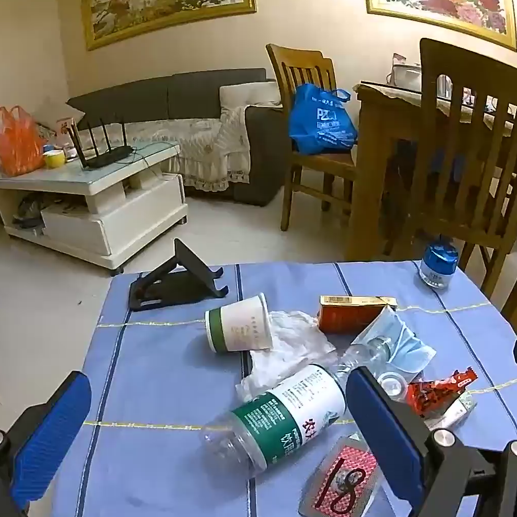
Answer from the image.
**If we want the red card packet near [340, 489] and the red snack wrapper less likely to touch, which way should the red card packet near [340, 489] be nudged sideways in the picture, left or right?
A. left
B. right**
A

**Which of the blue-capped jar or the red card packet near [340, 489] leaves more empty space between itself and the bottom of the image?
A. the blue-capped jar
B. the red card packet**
A

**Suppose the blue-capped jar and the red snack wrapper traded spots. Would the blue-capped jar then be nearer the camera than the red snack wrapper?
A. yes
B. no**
A

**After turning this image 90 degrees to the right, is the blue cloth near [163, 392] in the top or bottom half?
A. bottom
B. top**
B

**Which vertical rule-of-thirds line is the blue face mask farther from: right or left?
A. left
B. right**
A

